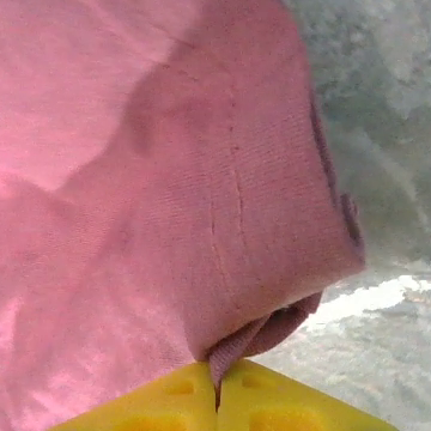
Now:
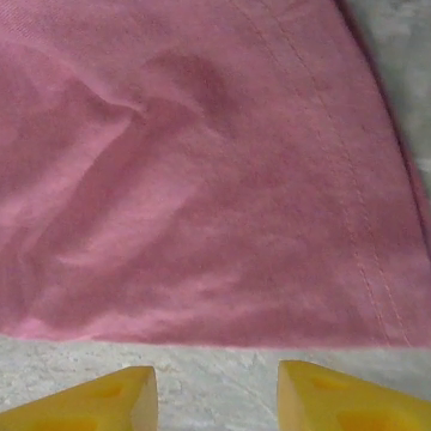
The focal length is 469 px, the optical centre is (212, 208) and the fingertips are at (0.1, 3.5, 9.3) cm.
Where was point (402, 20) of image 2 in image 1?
[429, 88]
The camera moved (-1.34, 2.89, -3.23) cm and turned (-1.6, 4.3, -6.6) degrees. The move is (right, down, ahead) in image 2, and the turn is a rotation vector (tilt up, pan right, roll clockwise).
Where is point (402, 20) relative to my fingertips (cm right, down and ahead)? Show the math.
Match in image 1: (429, 88)
Lens distortion: small
With the camera's turn undone = (429, 88) rotated by (1.6, -4.3, 6.6) degrees = (402, 101)
Shift in y = 101 - 20 = 81 px
Pixels from centre = 101 - 208 = -107 px
Depth = (focal length * move down - pixels from centre * move ahead) / shift = (469 * 2.89 - (-107) * (-3.23)) / 81 = (1355.41 - 345.61) / 81 = 1009.8 / 81 = 12.5 cm
Right of the camera = (x - centre x) * depth / focal length = (402 - 212) * 12.5 / 469 = 5.1 cm
Down from the camera = (y - centre y) * depth / focal length = (20 - 208) * 12.5 / 469 = -5.0 cm
From the fingertips = (right, down, depth) - fingertips = (5.1, -5.0, 12.5) - (0.1, 3.5, 9.3) = (5.0, -8.5, 3.2) cm
Between the fingers? no
